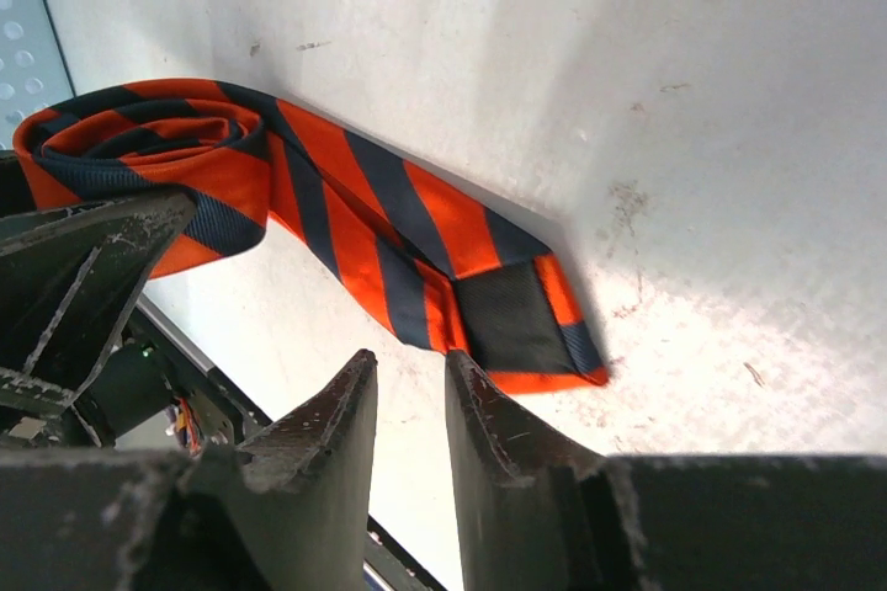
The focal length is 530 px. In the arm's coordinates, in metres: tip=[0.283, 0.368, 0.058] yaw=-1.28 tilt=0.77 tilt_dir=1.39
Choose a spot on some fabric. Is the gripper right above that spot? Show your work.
Fabric: pixel (458, 282)
Where the gripper would land: (491, 298)
Offset right in the image ≈ -0.013 m
Offset up in the image ≈ 0.002 m
Image right, in the arm's axes = (cos(yaw), sin(yaw)) = (cos(-1.28), sin(-1.28)) = (0.287, -0.958)
Image up, in the arm's axes = (-sin(yaw), cos(yaw)) = (0.958, 0.287)
Move = offset right × image right + offset up × image up = -0.013 × (0.287, -0.958) + 0.002 × (0.958, 0.287) = (-0.002, 0.013) m
New position = tip + move = (0.283, 0.368) + (-0.002, 0.013) = (0.281, 0.381) m
Length of the move = √((-0.002)² + 0.013²) = 0.013 m
Lined up (within 0.02 m)? 0.013 < 0.02, so yes
